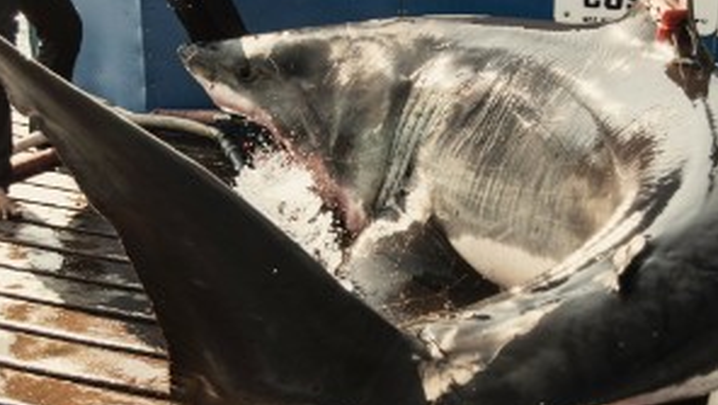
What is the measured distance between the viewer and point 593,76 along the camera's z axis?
10.1 ft

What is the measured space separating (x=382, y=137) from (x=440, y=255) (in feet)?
2.87

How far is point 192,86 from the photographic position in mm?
6985

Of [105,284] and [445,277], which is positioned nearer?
[445,277]

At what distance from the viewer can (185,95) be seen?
7.04 m

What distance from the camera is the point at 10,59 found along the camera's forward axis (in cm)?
186

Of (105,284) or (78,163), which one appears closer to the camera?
(78,163)

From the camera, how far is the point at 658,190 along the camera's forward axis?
7.26 ft

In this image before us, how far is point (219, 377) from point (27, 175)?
436 centimetres

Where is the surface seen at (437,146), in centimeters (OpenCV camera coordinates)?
(33, -23, 366)

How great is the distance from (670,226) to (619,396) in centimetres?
45

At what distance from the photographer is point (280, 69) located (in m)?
4.74

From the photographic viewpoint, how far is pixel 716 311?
188 cm

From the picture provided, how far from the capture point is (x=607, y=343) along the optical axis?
5.84 ft

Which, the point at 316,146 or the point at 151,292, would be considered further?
the point at 316,146

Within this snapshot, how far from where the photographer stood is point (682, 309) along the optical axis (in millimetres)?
1851

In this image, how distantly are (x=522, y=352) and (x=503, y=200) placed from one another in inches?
57.0

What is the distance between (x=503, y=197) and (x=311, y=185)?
1.70 metres

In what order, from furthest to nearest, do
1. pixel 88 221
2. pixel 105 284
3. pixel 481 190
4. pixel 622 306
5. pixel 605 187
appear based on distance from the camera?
pixel 88 221 > pixel 105 284 > pixel 481 190 > pixel 605 187 > pixel 622 306

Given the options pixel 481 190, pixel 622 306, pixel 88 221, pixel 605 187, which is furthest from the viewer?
pixel 88 221

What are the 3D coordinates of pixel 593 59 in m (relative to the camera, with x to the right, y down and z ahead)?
(0.86, -0.52, 3.17)

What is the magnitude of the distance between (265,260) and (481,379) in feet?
1.54

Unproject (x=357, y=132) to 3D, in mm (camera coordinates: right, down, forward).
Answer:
(0, -332, 4211)
